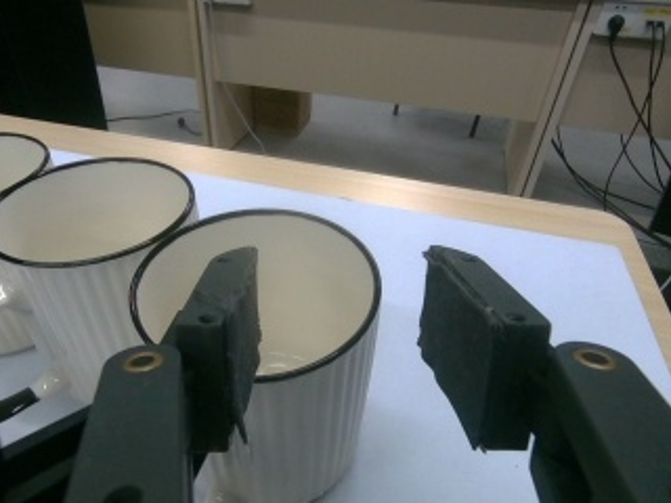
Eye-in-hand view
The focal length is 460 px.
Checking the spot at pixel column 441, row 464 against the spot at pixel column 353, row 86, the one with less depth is the spot at pixel column 441, row 464.
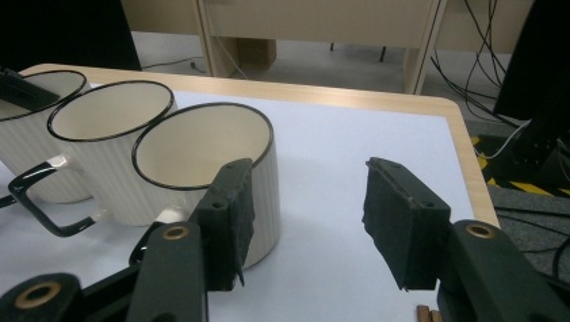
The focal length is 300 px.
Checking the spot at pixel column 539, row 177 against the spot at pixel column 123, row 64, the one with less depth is the spot at pixel column 539, row 177.
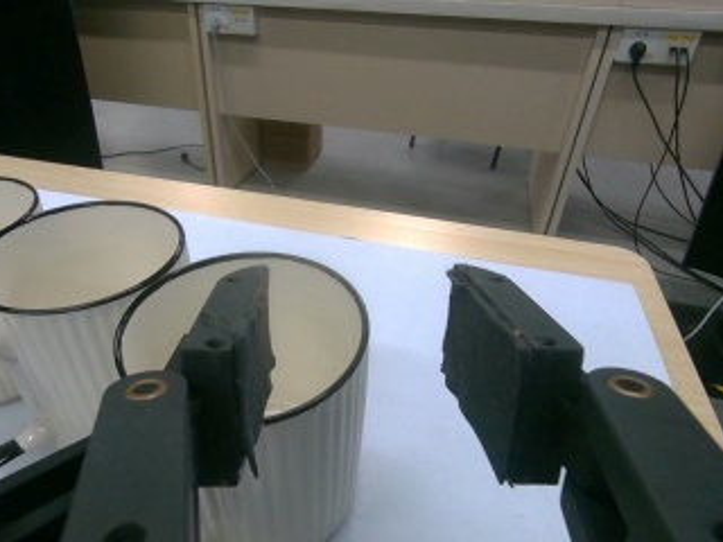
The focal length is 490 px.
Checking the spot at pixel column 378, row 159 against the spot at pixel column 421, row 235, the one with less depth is the spot at pixel column 421, row 235.
